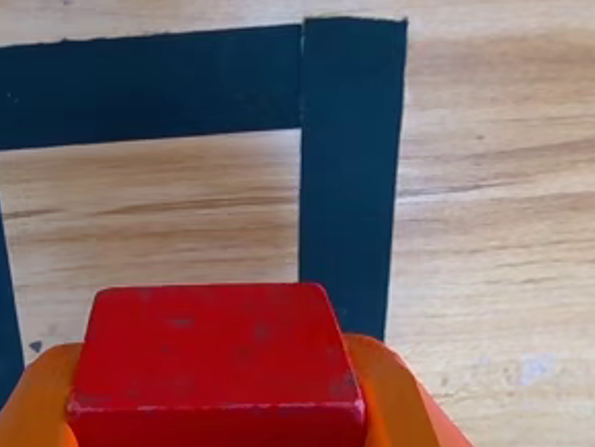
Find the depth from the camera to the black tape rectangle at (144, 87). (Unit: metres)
Roughly 0.159 m.
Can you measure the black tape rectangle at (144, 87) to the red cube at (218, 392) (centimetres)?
It's about 7.3 cm.
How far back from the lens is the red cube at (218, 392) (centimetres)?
Looks like 10.8 cm.
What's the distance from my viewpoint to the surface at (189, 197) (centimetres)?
Approximately 16.8 cm.
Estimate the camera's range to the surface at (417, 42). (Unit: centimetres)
Depth: 16.5 cm.
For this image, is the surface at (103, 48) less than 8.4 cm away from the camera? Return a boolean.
False
